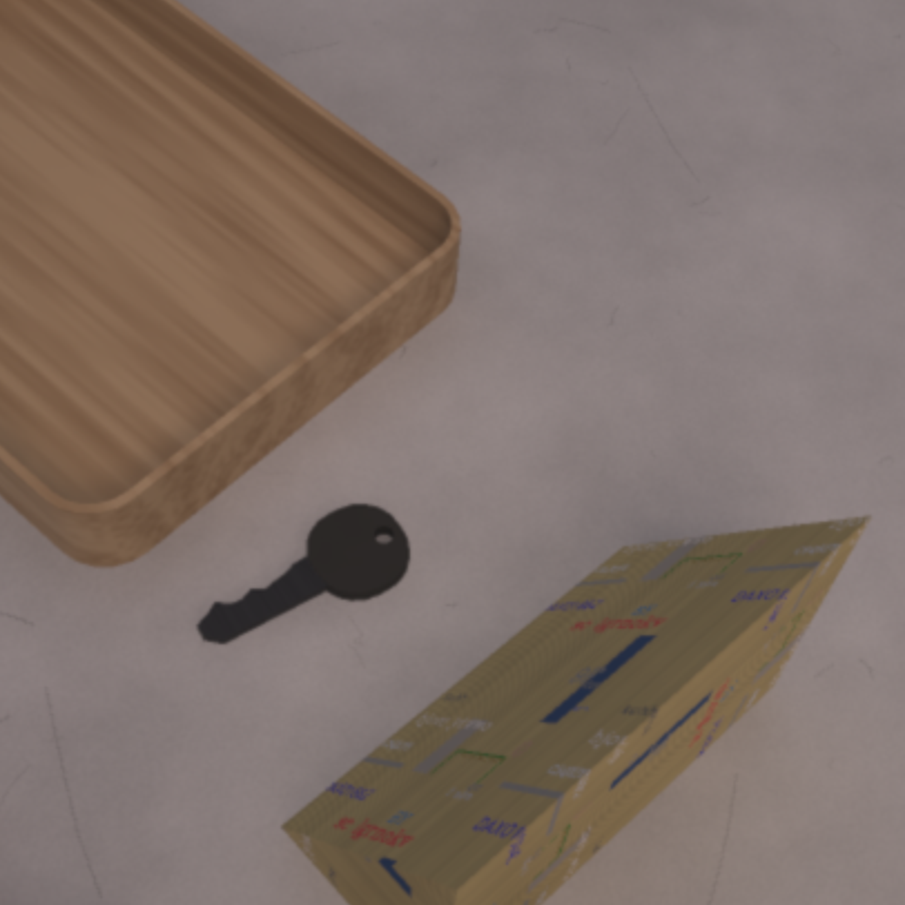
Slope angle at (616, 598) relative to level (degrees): 58
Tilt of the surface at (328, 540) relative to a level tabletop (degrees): 0
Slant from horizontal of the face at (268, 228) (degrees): 0
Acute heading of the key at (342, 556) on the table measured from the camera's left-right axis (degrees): 32
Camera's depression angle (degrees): 57
